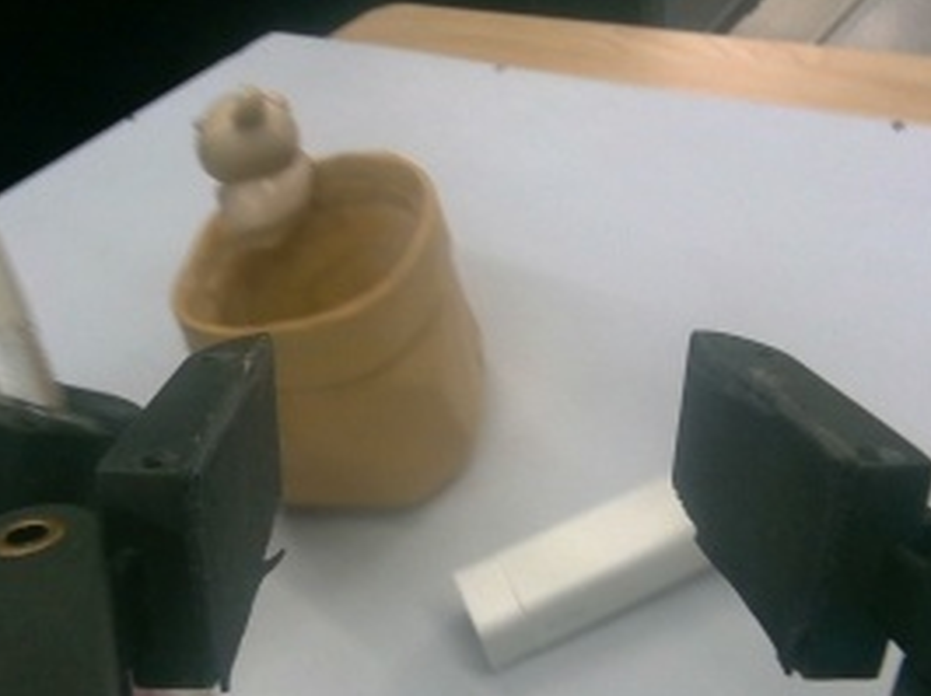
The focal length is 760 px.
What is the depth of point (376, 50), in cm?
47.2
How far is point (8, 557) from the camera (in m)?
0.07
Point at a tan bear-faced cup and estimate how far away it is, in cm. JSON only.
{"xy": [316, 267], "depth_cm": 23.2}
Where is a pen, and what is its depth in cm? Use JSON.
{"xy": [1, 368], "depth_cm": 12.4}
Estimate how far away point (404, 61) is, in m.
0.45
